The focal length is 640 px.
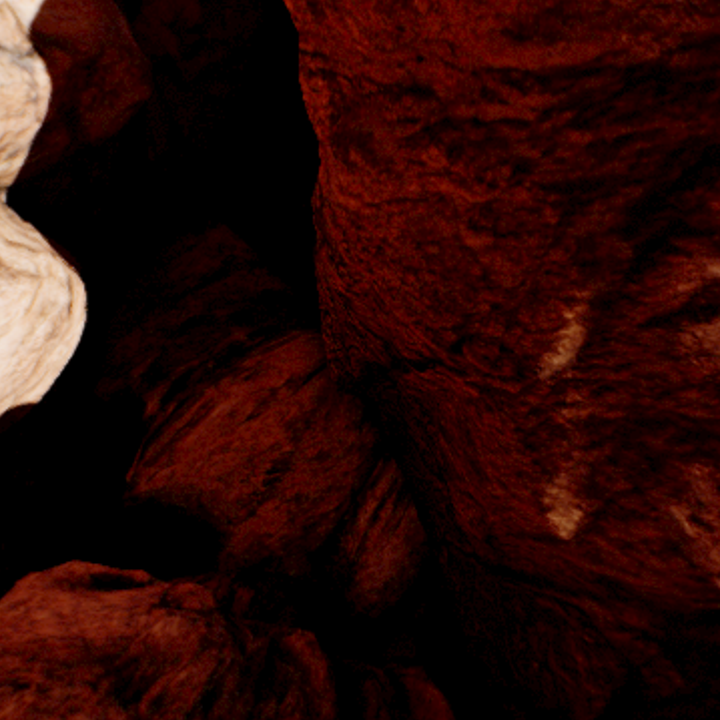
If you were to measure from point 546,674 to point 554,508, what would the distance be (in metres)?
3.58

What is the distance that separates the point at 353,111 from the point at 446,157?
1.92m

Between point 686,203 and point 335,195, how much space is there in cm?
444

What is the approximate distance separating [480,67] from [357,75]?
211cm

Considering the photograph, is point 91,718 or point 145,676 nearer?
point 91,718

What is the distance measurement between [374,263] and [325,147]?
177 centimetres

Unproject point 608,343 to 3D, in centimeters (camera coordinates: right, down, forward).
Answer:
(261, -16, 653)

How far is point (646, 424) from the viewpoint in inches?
261

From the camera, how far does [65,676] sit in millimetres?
5901

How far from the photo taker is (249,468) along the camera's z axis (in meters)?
12.8

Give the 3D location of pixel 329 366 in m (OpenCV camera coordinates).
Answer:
(-0.52, 0.14, 12.37)

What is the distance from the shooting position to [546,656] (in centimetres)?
935

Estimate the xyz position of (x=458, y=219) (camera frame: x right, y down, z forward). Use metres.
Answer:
(1.13, -1.55, 7.16)

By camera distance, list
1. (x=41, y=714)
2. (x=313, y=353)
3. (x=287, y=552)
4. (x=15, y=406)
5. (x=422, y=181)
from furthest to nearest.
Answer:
(x=313, y=353) > (x=287, y=552) > (x=15, y=406) > (x=422, y=181) > (x=41, y=714)

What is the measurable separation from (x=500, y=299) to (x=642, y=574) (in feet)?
12.3

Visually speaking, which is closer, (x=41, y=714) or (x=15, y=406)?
(x=41, y=714)

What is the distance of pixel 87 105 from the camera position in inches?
439

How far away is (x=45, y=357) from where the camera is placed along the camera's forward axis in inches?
408

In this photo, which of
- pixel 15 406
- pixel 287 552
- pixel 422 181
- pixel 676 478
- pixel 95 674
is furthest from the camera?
pixel 287 552

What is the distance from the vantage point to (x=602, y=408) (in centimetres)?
681

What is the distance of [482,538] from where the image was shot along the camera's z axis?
30.2 ft

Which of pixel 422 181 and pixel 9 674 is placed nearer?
pixel 9 674

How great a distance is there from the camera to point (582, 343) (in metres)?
6.63
